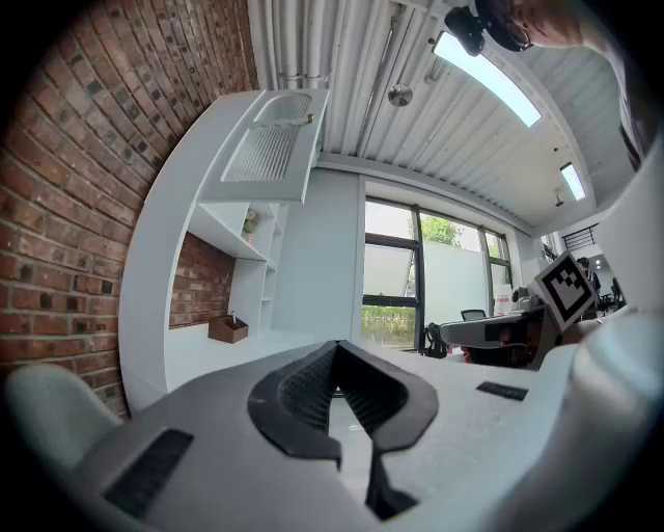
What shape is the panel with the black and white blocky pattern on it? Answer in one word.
Square
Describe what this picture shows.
A fisheye view of a bright room with a red brick wall, white shelving, large windows and desks, with a black gripper in the foreground and part of a person's face at the top.
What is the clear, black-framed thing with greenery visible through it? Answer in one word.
Window
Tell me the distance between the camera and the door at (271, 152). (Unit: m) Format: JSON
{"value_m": 0.37}
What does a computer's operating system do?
It manages the computer's hardware and lets other programs run.
